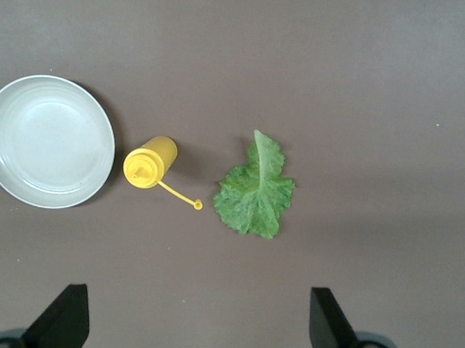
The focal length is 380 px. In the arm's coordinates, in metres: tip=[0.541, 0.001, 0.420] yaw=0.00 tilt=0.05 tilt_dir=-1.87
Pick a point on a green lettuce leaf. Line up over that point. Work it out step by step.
Green lettuce leaf: pixel (255, 195)
Spot straight below the gripper: (221, 153)
Error right in the picture ≈ 0.050 m
Error up in the picture ≈ -0.063 m
Picture right, in the arm's axes = (cos(yaw), sin(yaw)) = (cos(0.00), sin(0.00)) = (1.000, 0.000)
Picture up, in the arm's axes = (-sin(yaw), cos(yaw)) = (0.000, 1.000)
Move = error right × picture right + error up × picture up = 0.050 × (1.000, 0.000) + (-0.063) × (0.000, 1.000) = (0.050, -0.063) m
Target = tip + move = (0.541, 0.001) + (0.050, -0.063) = (0.591, -0.062) m
Distance to move = √(0.050² + (-0.063)²) = 0.080 m
Lined up to begin with (within 0.02 m)? 0.080 ≥ 0.02, so no
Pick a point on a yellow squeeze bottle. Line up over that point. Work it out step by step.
Yellow squeeze bottle: pixel (145, 165)
Spot straight below the gripper: (221, 153)
Error right in the picture ≈ -0.082 m
Error up in the picture ≈ 0.009 m (as if seen from straight overhead; perspective puts the point's pixel below the landing spot)
Picture right, in the arm's axes = (cos(yaw), sin(yaw)) = (cos(0.00), sin(0.00)) = (1.000, 0.000)
Picture up, in the arm's axes = (-sin(yaw), cos(yaw)) = (0.000, 1.000)
Move = error right × picture right + error up × picture up = -0.082 × (1.000, 0.000) + 0.009 × (0.000, 1.000) = (-0.082, 0.009) m
Target = tip + move = (0.541, 0.001) + (-0.082, 0.009) = (0.459, 0.010) m
Distance to move = √((-0.082)² + 0.009²) = 0.082 m
Lined up to begin with (within 0.02 m)? 0.082 ≥ 0.02, so no
